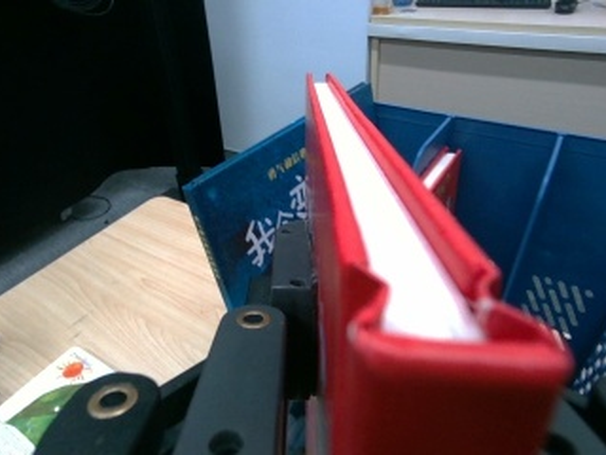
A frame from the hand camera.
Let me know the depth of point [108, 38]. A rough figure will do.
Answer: Somewhere near 5 ft.
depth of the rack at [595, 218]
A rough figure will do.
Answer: The camera is 1 ft from the rack at [595, 218].
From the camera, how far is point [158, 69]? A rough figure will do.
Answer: Maybe 5 ft.
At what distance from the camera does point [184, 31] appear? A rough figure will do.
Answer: Point [184, 31] sits about 5 ft away.
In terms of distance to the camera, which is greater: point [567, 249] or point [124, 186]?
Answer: The farther one is point [124, 186].
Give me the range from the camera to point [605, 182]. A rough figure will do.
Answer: Roughly 1 ft from the viewpoint.
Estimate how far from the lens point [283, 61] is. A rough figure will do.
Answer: The depth is 5 ft.
